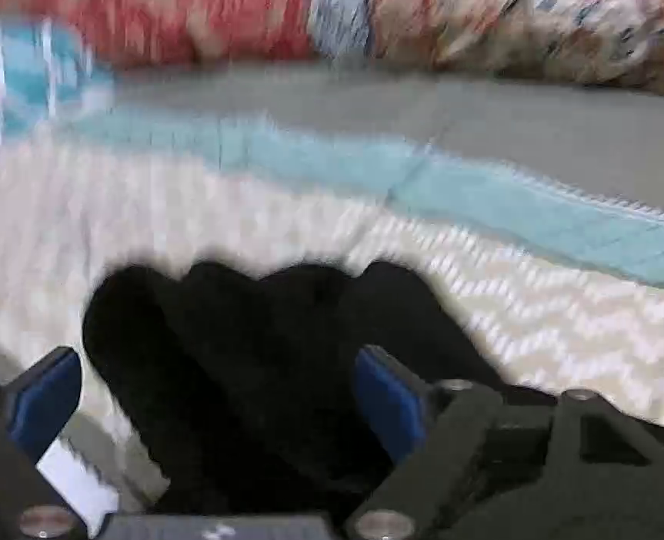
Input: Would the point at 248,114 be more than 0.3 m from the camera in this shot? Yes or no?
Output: Yes.
